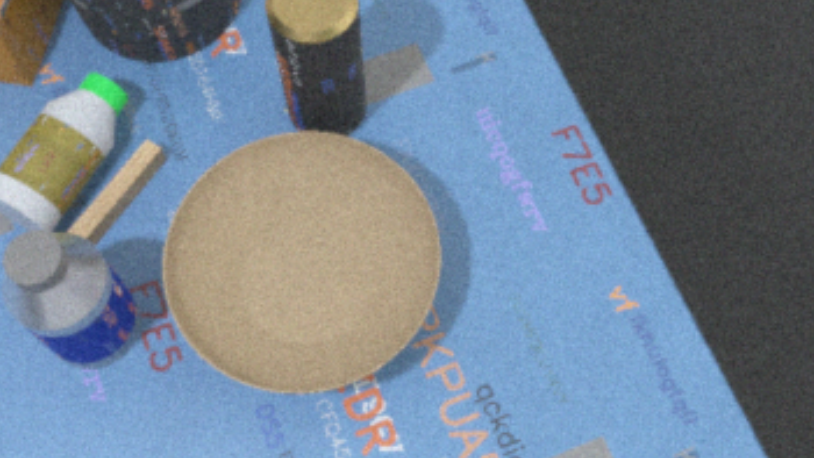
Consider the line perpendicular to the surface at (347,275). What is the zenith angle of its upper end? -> 0 deg
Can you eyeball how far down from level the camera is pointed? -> 69 deg
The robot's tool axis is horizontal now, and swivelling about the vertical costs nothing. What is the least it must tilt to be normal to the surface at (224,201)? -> 43 deg
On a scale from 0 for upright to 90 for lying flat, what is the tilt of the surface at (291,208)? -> 58 deg
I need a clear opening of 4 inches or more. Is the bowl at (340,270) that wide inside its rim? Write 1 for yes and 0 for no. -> 1
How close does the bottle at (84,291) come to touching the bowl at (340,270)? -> 1 inch
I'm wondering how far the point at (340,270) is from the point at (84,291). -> 6 inches
